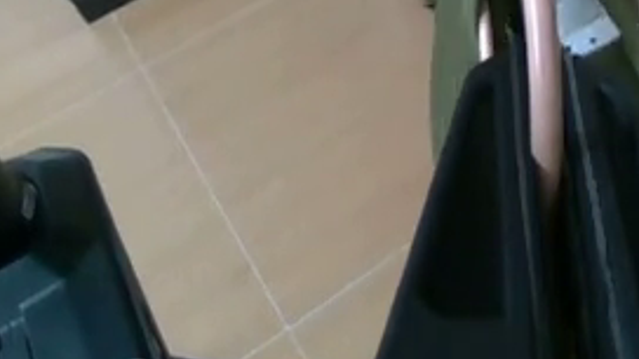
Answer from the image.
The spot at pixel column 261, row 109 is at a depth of 162.1 centimeters.
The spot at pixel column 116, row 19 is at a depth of 198.0 centimeters.
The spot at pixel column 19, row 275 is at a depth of 55.8 centimeters.
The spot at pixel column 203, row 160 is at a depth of 159.8 centimeters.
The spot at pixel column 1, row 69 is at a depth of 201.6 centimeters.
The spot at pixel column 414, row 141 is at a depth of 142.8 centimeters.
